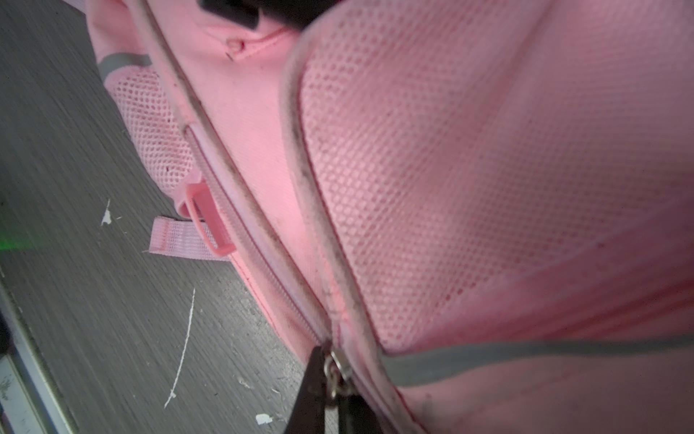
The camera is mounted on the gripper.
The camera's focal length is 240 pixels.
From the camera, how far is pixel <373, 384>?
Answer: Somewhere near 6.3 cm.
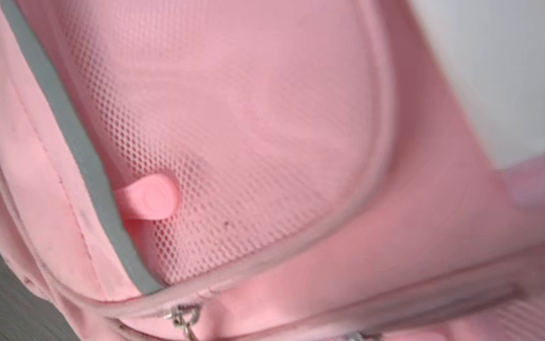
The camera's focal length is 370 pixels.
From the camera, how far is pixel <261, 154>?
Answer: Somewhere near 10.6 cm.
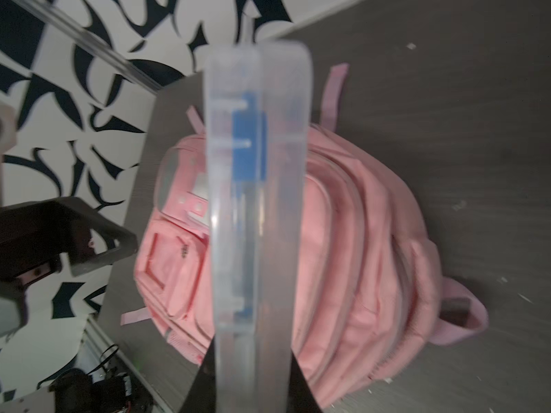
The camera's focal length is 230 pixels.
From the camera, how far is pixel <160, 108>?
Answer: Somewhere near 71.3 cm.
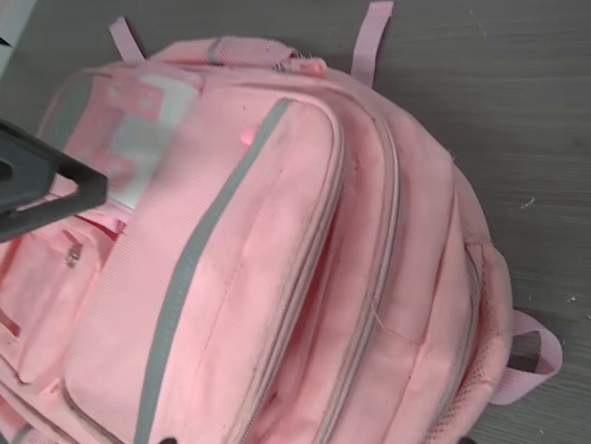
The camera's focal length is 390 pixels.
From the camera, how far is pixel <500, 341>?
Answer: Somewhere near 21.8 cm.
